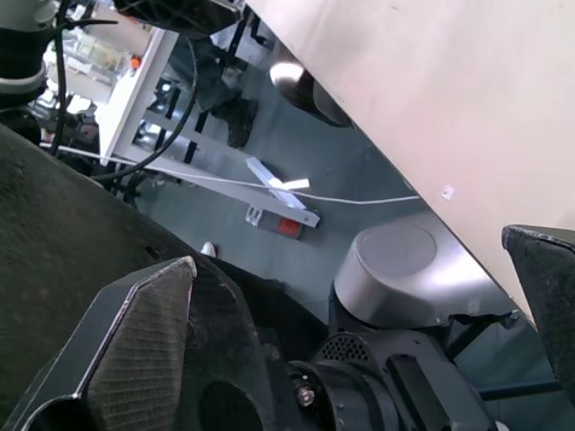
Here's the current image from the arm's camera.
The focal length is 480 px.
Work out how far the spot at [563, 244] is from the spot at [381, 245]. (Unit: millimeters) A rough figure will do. approx 300 millimeters
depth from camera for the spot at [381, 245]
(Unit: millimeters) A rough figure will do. About 376 millimeters from the camera.
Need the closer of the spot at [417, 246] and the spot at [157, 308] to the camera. the spot at [157, 308]
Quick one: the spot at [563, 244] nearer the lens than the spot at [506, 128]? Yep
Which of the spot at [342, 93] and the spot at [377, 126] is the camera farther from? The spot at [342, 93] lies farther out.
